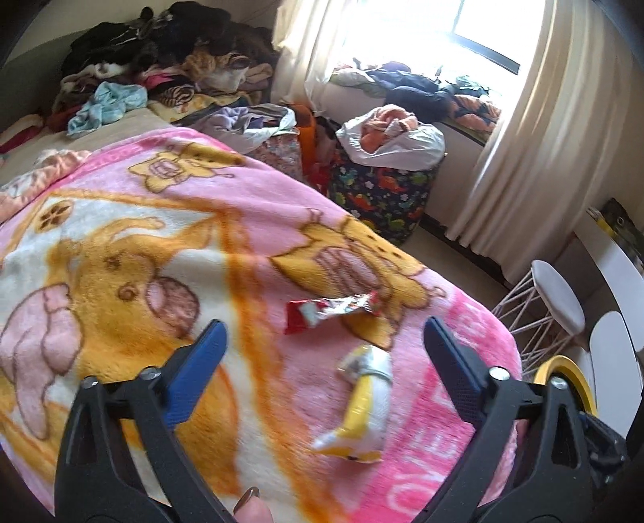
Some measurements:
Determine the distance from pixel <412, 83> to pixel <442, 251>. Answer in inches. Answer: 39.4 inches
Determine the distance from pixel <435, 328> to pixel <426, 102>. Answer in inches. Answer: 53.8 inches
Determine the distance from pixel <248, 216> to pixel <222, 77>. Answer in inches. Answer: 52.3 inches
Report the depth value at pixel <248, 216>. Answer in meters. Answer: 0.312 meters
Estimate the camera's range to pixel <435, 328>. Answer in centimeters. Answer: 9.9 centimeters
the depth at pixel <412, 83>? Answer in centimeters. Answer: 110.0 centimeters
